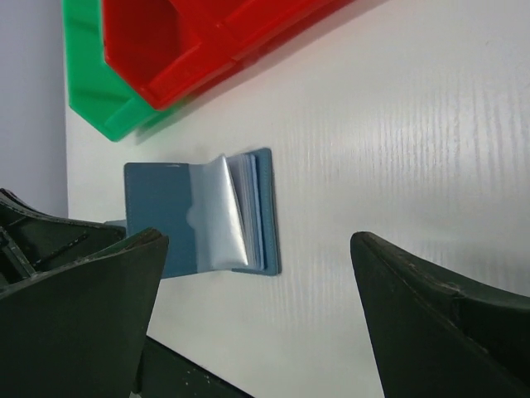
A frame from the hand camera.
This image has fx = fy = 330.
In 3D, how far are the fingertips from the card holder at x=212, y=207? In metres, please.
0.158 metres
